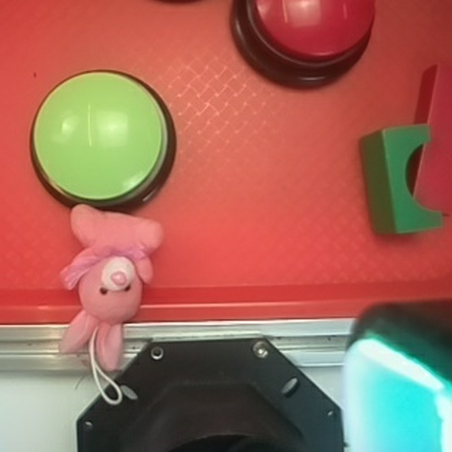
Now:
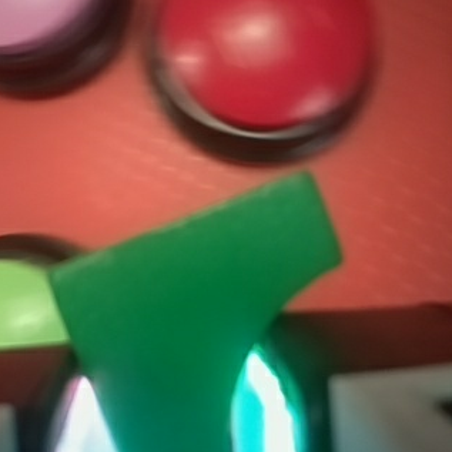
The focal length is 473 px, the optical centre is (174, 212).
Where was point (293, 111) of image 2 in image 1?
[313, 53]
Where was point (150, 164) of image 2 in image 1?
[213, 62]
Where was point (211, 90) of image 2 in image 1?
[271, 25]
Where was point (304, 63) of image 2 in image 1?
[326, 28]
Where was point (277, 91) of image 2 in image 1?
[306, 38]
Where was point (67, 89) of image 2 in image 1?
out of view
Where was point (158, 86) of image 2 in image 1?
[237, 16]
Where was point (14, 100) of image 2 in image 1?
out of view
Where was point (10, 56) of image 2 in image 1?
out of view
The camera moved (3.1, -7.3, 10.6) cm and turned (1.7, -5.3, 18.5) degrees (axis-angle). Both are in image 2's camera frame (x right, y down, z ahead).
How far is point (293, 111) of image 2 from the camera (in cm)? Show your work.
Match in image 1: (313, 53)
Lens distortion: small
Corrected for the turn = (313, 53) rotated by (-1.7, 5.3, -18.5) degrees = (302, 21)
Shift in y = 21 - 111 = -90 px
Pixels from centre = 21 - 212 = -191 px
Depth = (focal length * move down - pixels from centre * move ahead) / shift = (473 * (-7.3) - (-191) * 10.6) / (-90) = (-3452.9 - (-2024.6)) / (-90) = -1428.3 / (-90) = 15.9 cm
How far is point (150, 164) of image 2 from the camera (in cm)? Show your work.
Match in image 1: (213, 62)
Lens distortion: small
Corrected for the turn = (213, 62) rotated by (-1.7, 5.3, -18.5) degrees = (209, 64)
Shift in y = 64 - 164 = -100 px
Pixels from centre = 64 - 212 = -148 px
Depth = (focal length * move down - pixels from centre * move ahead) / shift = (473 * (-7.3) - (-148) * 10.6) / (-100) = (-3452.9 - (-1568.8)) / (-100) = -1884.1 / (-100) = 18.8 cm
